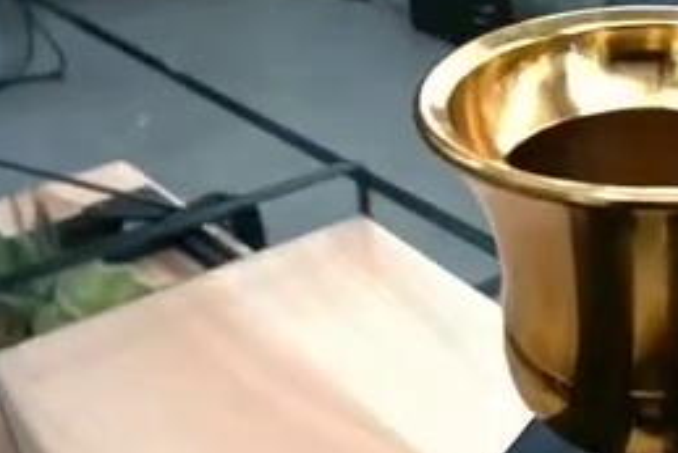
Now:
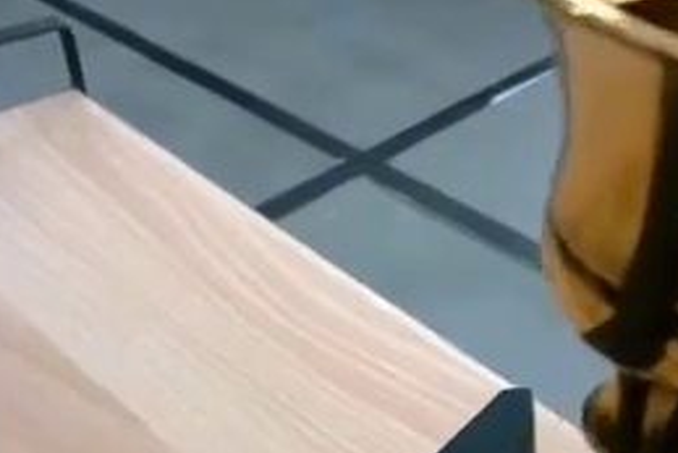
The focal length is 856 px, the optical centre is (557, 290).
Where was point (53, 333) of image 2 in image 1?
[372, 403]
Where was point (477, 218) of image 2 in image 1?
hidden
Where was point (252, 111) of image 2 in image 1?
[433, 221]
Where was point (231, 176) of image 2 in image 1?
hidden
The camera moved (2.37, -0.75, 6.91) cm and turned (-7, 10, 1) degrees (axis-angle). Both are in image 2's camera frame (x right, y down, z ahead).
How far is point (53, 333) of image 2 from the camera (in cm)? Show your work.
In image 1: (372, 403)
Lens distortion: small
Without the rotation = (372, 403) rotated by (7, -10, -1) degrees = (211, 306)
Shift in x = 211 - 53 = 158 px
Pixels from centre = 211 - 557 = -346 px
Depth = (focal length · move right - pixels from centre · move ahead) / shift = (856 · 2.37 - (-346) · 6.91) / 158 = (2028.72 - (-2390.86)) / 158 = 4419.58 / 158 = 28.0 cm
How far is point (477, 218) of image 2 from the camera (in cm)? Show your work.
In image 1: hidden, so can't triangulate
Estimated depth ≈ 200.4 cm
